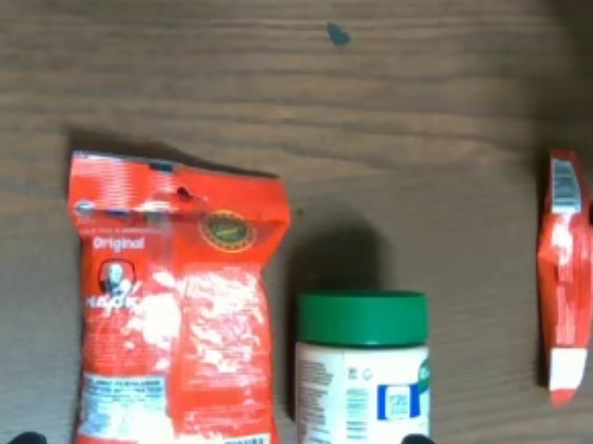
Imagine looking back at the camera from the far side of the scene. Would the thin red crinkly packet at [180, 225] be on your right or left compared to the green ribbed lid at [343, 318]?
Right

Seen from the camera, which direction should I sweep my arm to get from the thin red crinkly packet at [180, 225] over to the green ribbed lid at [343, 318]: right or left?
Right

